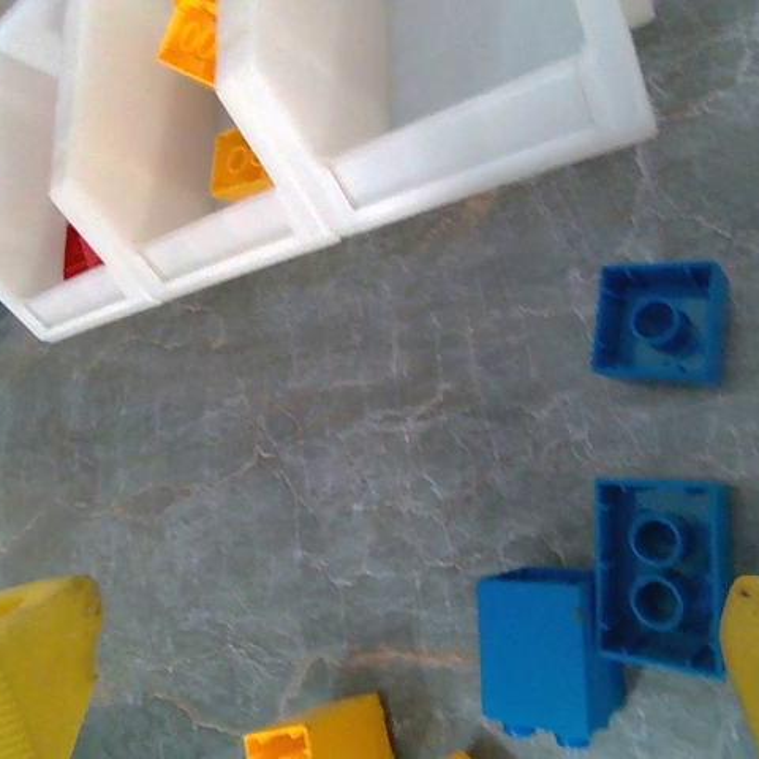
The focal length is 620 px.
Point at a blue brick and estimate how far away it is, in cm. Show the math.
Position in the image: (663, 533)
Opposite edges: (662, 665), (665, 482)
Size in the image = sqrt((665 - 662)^2 + (665 - 482)^2) = 183 px
Actual size ≈ 4.7 cm
Depth = focal length * actual size / size in the image = 620 * 4.7 / 183 = 15.9 cm
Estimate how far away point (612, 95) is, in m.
0.170
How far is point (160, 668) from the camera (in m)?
0.313
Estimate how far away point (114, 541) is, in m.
0.353
